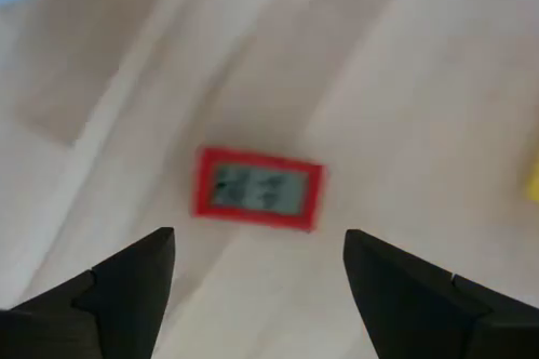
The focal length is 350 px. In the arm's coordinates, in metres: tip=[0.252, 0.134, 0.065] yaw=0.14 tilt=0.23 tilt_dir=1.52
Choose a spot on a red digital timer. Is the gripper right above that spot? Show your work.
Red digital timer: at (257, 188)
Going straight down, the gripper lands at: (241, 205)
Error right in the image ≈ 0.008 m
Error up in the image ≈ 0.008 m
Image right, in the arm's axes = (cos(yaw), sin(yaw)) = (cos(0.14), sin(0.14)) = (0.990, 0.140)
Image up, in the arm's axes = (-sin(yaw), cos(yaw)) = (-0.140, 0.990)
Move = error right · image right + error up · image up = 0.008 · (0.990, 0.140) + 0.008 · (-0.140, 0.990) = (0.007, 0.009) m
Target = tip + move = (0.252, 0.134) + (0.007, 0.009) = (0.259, 0.143) m
Length of the move = √(0.007² + 0.009²) = 0.011 m
Lined up (within 0.02 m)? 0.011 < 0.02, so yes
